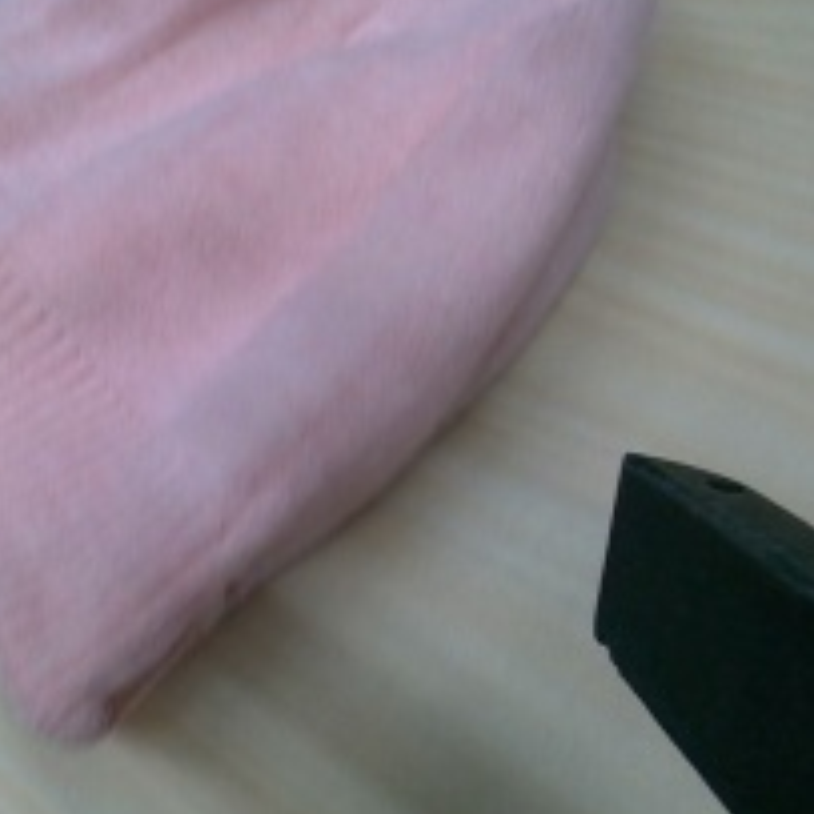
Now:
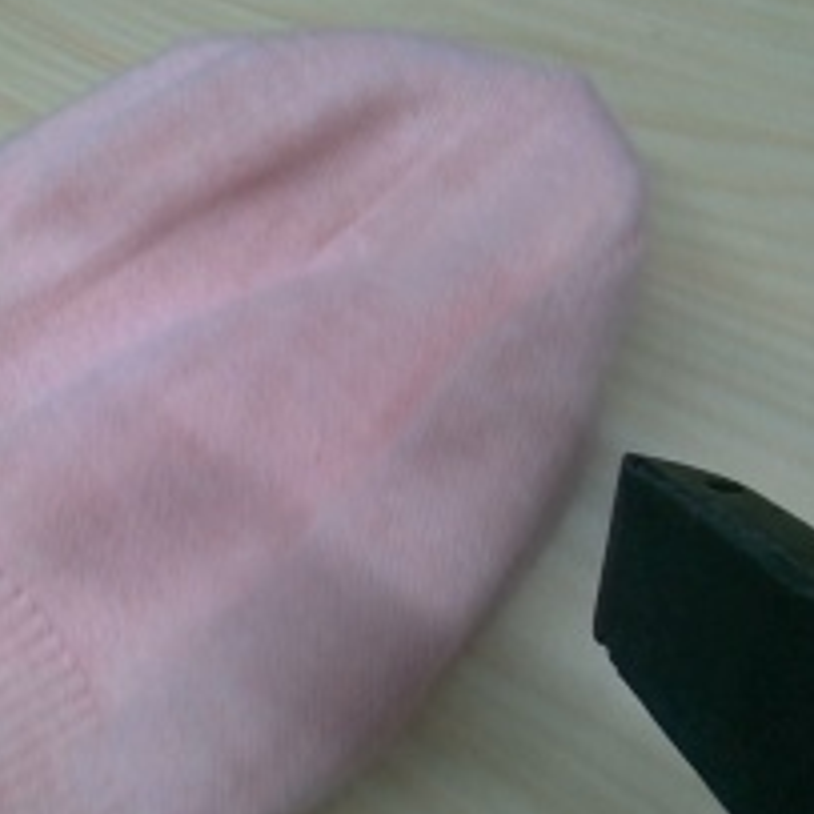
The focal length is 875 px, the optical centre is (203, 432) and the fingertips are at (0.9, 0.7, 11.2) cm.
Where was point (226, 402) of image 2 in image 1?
[268, 150]
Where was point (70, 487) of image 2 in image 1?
[113, 230]
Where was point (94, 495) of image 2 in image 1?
[140, 231]
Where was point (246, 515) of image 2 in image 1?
[287, 249]
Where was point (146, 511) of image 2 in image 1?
[190, 248]
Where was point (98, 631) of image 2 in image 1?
[141, 372]
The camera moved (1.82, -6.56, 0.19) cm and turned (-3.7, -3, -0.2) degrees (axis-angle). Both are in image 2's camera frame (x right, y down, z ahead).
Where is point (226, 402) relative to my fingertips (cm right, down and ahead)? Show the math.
Match in image 1: (268, 150)
Lens distortion: small
Without the rotation = (268, 150) rotated by (3.7, 3, 0.2) degrees = (318, 85)
Shift in y = 85 - 402 = -317 px
Pixels from centre = 85 - 432 = -347 px
Depth = (focal length * move down - pixels from centre * move ahead) / shift = (875 * (-6.56) - (-347) * 0.19) / (-317) = (-5740 - (-65.93)) / (-317) = -5674.07 / (-317) = 17.9 cm
Right of the camera = (x - centre x) * depth / focal length = (226 - 203) * 17.9 / 875 = 0.5 cm
Down from the camera = (y - centre y) * depth / focal length = (402 - 432) * 17.9 / 875 = -0.6 cm
Offset = (right, down, depth) - fingertips = (0.5, -0.6, 17.9) - (0.9, 0.7, 11.2) = (-0.4, -1.3, 6.7) cm
Is that point where the fingertips would close? no
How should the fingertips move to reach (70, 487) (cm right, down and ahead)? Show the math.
Match in image 1: (113, 230)
Lens distortion: small
Without the rotation = (113, 230) rotated by (3.7, 3, 0.2) degrees = (159, 170)
Shift in y = 170 - 487 = -317 px
Pixels from centre = 170 - 432 = -262 px
Depth = (focal length * move down - pixels from centre * move ahead) / shift = (875 * (-6.56) - (-262) * 0.19) / (-317) = (-5740 - (-49.78)) / (-317) = -5690.22 / (-317) = 18.0 cm
Right of the camera = (x - centre x) * depth / focal length = (70 - 203) * 18.0 / 875 = -2.7 cm
Down from the camera = (y - centre y) * depth / focal length = (487 - 432) * 18.0 / 875 = 1.1 cm
Offset = (right, down, depth) - fingertips = (-2.7, 1.1, 18.0) - (0.9, 0.7, 11.2) = (-3.6, 0.4, 6.8) cm
Is that point where the fingertips would close? no
